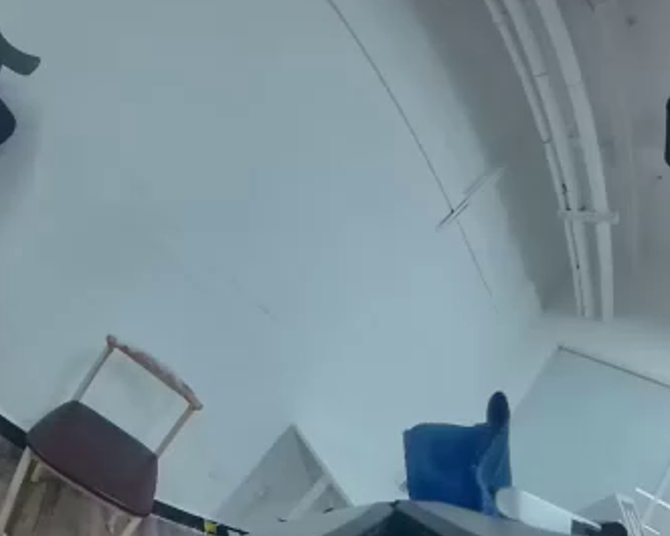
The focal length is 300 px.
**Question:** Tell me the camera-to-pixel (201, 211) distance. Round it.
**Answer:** 1.2 metres

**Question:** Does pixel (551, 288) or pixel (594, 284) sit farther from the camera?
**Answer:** Pixel (551, 288)

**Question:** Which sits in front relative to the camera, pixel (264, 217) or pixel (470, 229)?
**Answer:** Pixel (264, 217)

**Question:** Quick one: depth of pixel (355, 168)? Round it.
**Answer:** 1.4 metres

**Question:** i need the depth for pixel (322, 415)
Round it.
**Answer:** 1.4 metres

